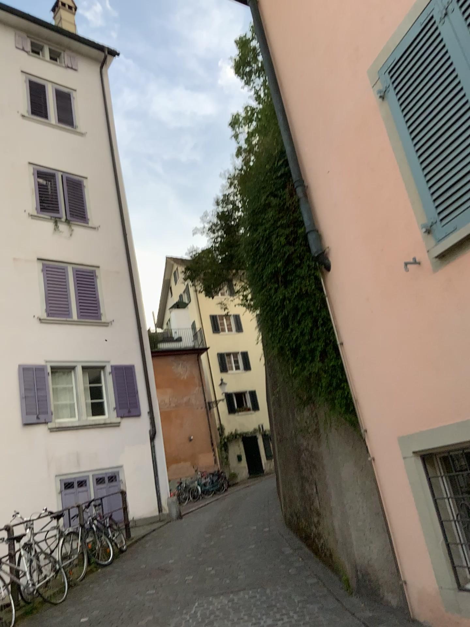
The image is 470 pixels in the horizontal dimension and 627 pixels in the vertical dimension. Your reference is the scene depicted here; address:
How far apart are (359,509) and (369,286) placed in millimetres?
1996

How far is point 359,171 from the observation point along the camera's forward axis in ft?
13.8

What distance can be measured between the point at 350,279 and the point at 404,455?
4.90 ft

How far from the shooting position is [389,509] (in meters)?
4.20

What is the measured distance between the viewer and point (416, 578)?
3.93 meters

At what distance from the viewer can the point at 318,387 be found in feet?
16.2

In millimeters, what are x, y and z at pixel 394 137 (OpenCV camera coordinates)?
(1134, -1251, 3766)

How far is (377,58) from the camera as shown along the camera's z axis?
392 centimetres

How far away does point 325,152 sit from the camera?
15.4ft

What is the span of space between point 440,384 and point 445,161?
1.45 m

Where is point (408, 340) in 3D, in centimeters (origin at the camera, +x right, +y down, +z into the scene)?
(125, 21, 380)

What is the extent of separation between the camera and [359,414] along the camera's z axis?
14.9ft

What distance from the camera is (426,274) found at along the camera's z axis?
11.7 ft

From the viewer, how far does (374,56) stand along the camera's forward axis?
3955 millimetres

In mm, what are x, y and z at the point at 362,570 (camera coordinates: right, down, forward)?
(1108, 2268, 4605)
